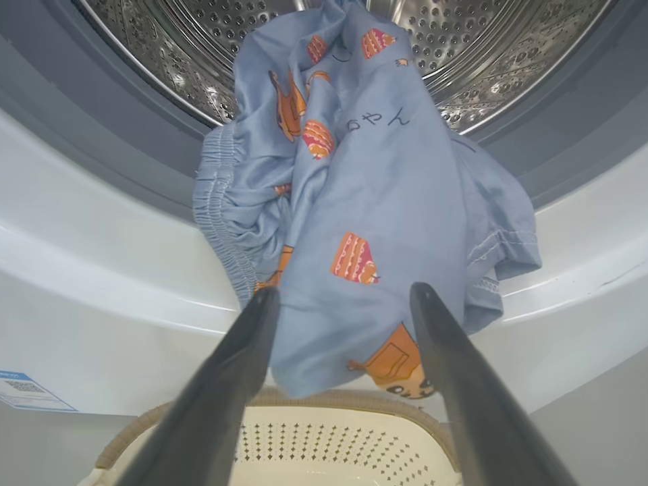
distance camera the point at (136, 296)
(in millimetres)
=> roughly 188 millimetres
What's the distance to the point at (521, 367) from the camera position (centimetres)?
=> roughly 24.9 centimetres
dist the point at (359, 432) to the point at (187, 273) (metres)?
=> roughly 0.179 metres
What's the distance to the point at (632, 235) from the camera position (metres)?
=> roughly 0.152 metres
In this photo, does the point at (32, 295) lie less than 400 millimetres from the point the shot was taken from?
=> yes
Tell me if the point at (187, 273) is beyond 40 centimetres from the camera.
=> no
